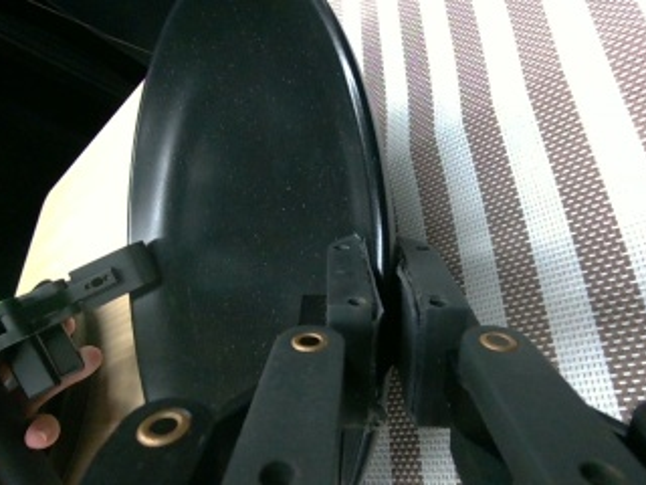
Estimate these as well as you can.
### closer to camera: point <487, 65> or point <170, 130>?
point <487, 65>

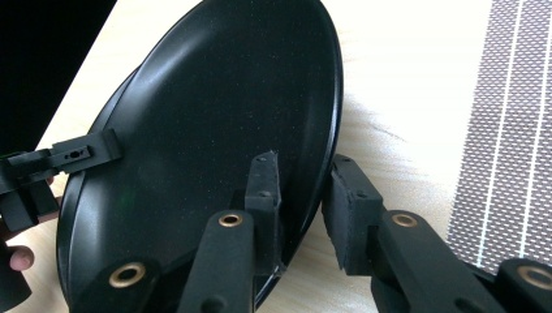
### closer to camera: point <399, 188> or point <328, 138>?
point <328, 138>

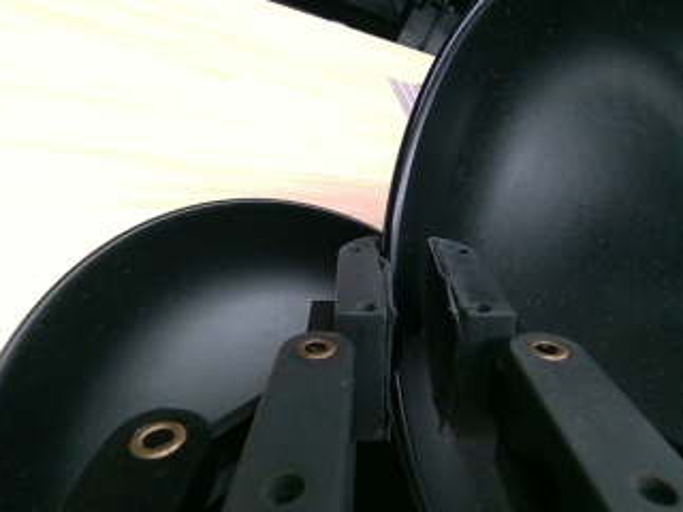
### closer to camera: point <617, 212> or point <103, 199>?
point <617, 212>

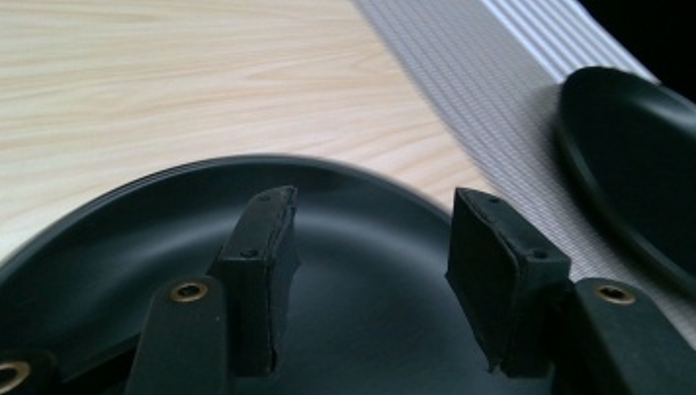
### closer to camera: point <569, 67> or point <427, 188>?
point <427, 188>

